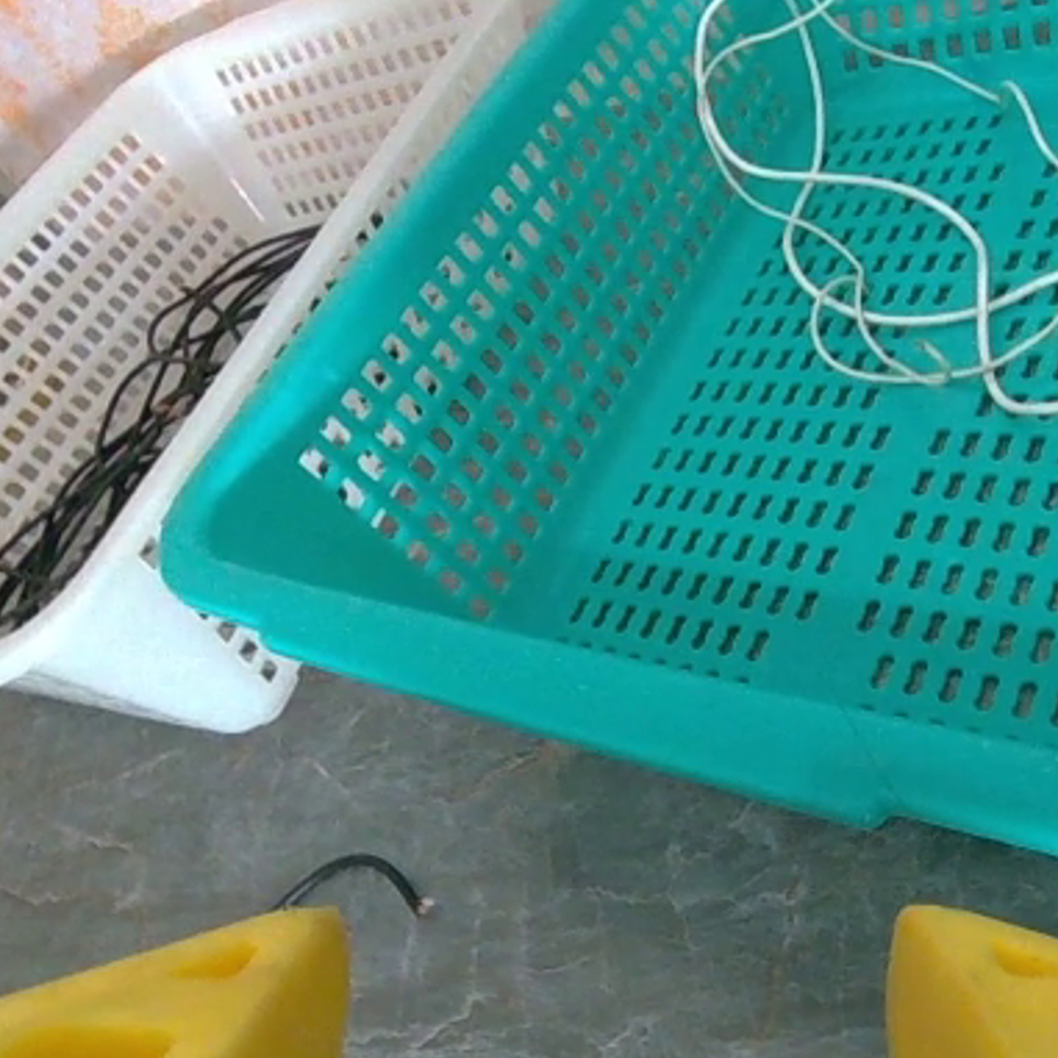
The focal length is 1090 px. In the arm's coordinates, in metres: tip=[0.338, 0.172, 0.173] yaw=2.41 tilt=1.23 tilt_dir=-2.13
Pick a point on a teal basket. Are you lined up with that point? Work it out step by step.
Teal basket: pixel (553, 484)
Going straight down, the gripper lands: below the image
Offset right in the image: about -0.085 m
Offset up in the image: about 0.214 m
Image right, in the arm's axes = (cos(yaw), sin(yaw)) = (cos(2.41), sin(2.41)) = (-0.744, 0.668)
Image up, in the arm's axes = (-sin(yaw), cos(yaw)) = (-0.668, -0.744)
Move = offset right * image right + offset up * image up = -0.085 * (-0.744, 0.668) + 0.214 * (-0.668, -0.744) = (-0.080, -0.216) m
New position = tip + move = (0.338, 0.172) + (-0.080, -0.216) = (0.258, -0.044) m
Distance to move = sqrt((-0.080)^2 + (-0.216)^2) = 0.230 m
Lined up (within 0.02 m)? 0.230 >= 0.02, so no
